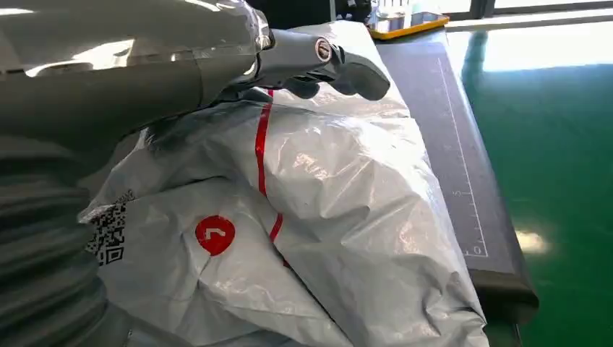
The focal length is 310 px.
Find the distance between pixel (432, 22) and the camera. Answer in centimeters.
48.5 cm
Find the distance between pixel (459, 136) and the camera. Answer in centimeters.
19.8 cm
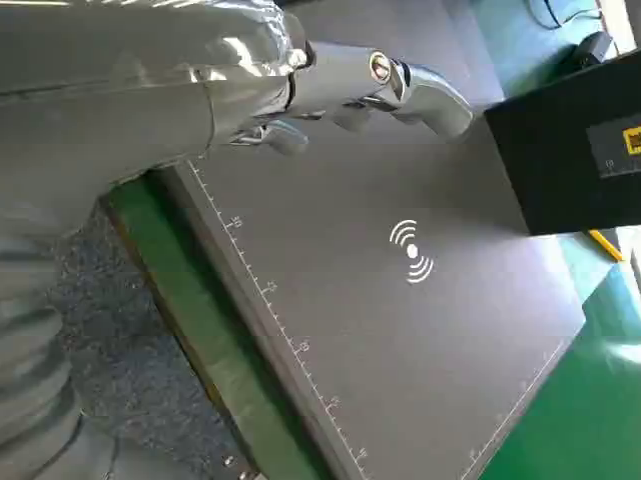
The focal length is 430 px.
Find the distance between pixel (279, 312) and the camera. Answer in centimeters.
27.8 cm
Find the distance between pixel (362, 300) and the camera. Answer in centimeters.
31.1 cm
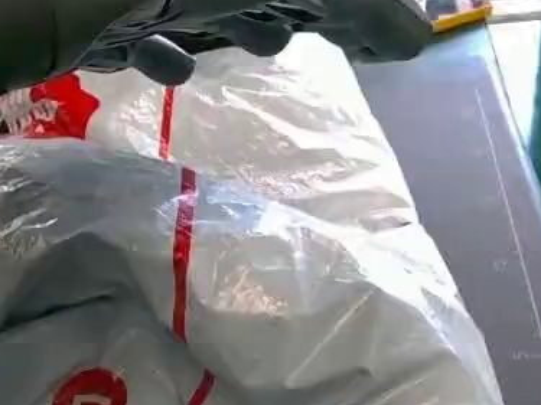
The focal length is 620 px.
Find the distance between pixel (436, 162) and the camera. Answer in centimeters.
28.5 cm
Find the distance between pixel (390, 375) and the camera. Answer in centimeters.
11.6 cm
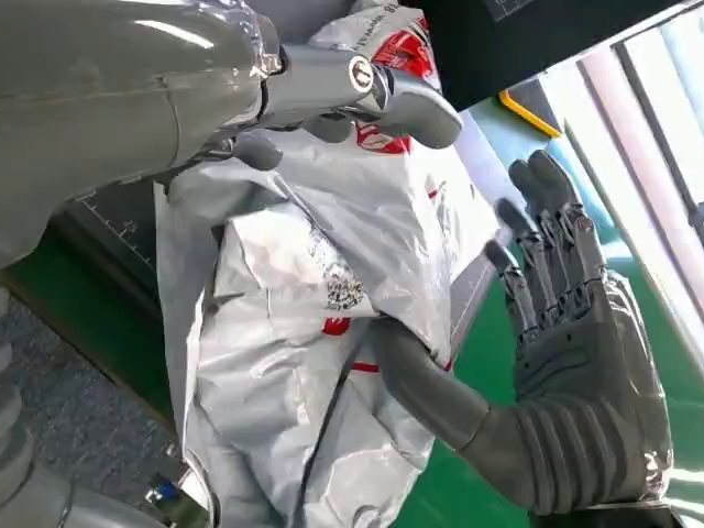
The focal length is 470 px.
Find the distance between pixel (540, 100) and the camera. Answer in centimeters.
57.4 cm
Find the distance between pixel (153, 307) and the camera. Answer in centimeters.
24.9 cm
